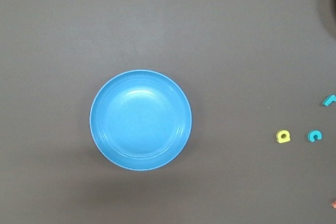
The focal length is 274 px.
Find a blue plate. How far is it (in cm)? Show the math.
Pixel: (141, 120)
Opposite edges: (89, 120), (192, 120)
Span in pixels = 192 − 89 = 103 px
Real span ≈ 19.7 cm
Distance = focal length × real span ÷ span in pixels = 274 × 19.7 ÷ 103 = 52.4 cm
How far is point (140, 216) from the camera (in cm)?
58.6
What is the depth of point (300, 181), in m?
0.575
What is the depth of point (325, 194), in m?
0.580
